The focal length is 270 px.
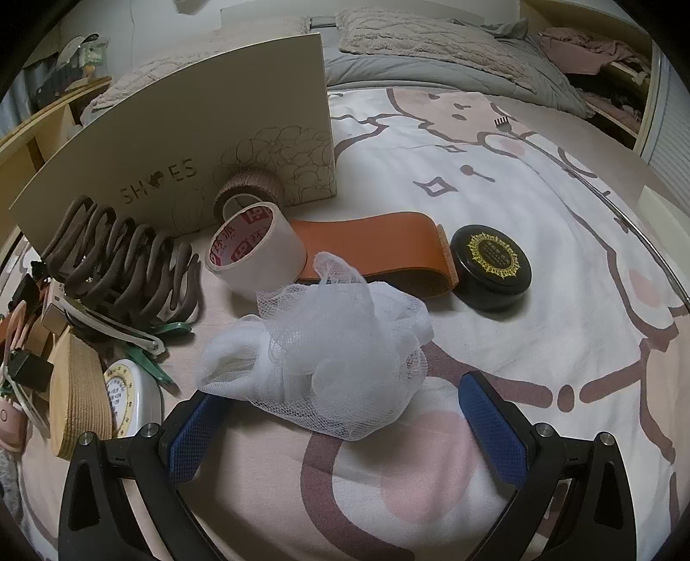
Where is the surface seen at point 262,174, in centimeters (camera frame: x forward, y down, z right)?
(14.4, -7.4, -5.2)

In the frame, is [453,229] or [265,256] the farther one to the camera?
[453,229]

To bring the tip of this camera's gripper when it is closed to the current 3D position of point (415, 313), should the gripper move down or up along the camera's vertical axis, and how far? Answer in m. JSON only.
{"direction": "up", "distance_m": 0.031}

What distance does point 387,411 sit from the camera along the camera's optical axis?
2.88 inches

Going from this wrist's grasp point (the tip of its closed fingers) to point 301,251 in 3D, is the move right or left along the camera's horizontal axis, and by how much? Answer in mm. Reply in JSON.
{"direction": "left", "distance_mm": 24}

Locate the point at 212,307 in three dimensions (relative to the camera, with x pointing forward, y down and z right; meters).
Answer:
(0.125, 0.006, -0.069)

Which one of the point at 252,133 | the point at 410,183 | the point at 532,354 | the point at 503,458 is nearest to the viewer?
the point at 503,458

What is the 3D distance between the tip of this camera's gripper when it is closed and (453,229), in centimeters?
10.4

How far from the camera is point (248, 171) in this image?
0.142 metres

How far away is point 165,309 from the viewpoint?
111mm

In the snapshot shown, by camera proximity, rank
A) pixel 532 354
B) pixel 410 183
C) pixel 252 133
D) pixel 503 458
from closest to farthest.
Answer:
pixel 503 458, pixel 532 354, pixel 252 133, pixel 410 183

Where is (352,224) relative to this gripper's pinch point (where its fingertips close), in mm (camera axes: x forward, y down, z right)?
(11, -75, 1)

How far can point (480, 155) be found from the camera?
0.754 feet

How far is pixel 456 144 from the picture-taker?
247 mm

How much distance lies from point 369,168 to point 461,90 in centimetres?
69.3

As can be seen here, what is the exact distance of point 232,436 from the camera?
8.6cm

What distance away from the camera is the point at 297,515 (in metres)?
0.068

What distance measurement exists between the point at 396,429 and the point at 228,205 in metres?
0.143

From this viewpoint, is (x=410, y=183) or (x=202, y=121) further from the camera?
(x=410, y=183)

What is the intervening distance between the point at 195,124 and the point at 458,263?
16.3 cm

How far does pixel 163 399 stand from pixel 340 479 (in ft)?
0.278

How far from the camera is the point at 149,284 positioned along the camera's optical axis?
4.21 inches

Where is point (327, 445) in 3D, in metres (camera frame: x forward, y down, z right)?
(0.084, 0.053, -0.007)

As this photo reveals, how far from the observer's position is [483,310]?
11.9 centimetres

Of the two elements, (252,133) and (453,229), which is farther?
(453,229)

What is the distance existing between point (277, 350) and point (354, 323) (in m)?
0.025

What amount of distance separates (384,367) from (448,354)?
0.046 meters
